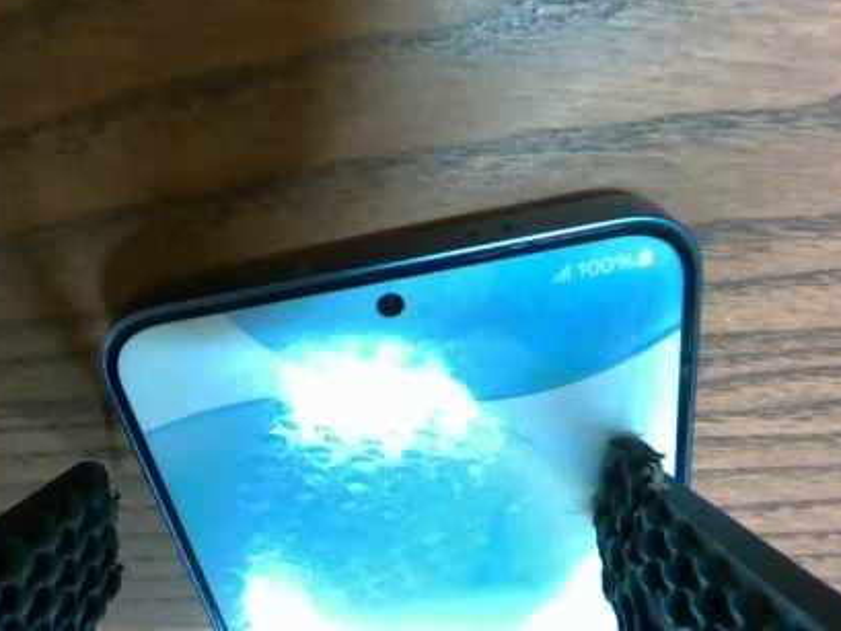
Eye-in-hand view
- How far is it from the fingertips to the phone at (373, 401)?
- 0.7 inches
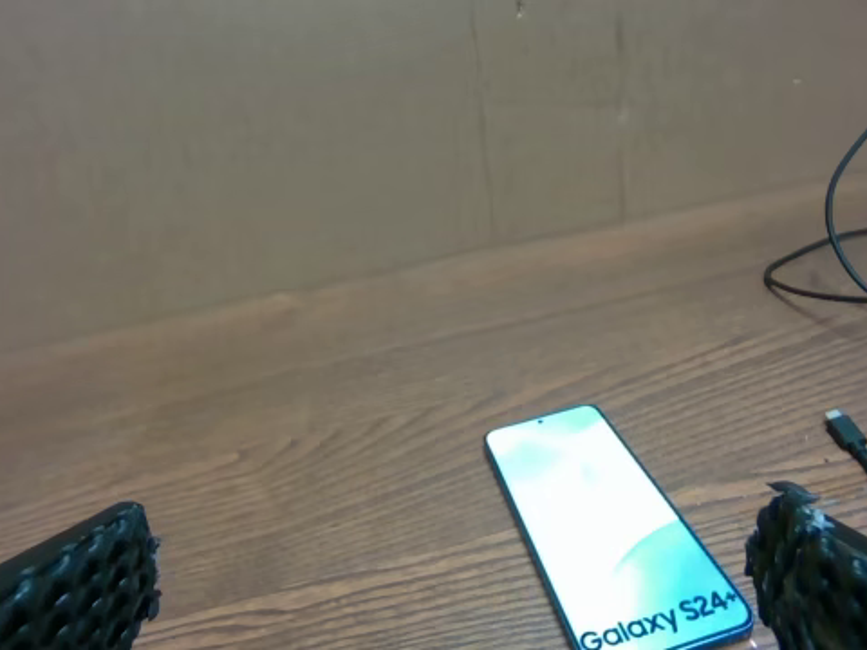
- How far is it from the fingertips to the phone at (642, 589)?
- 7.8 inches
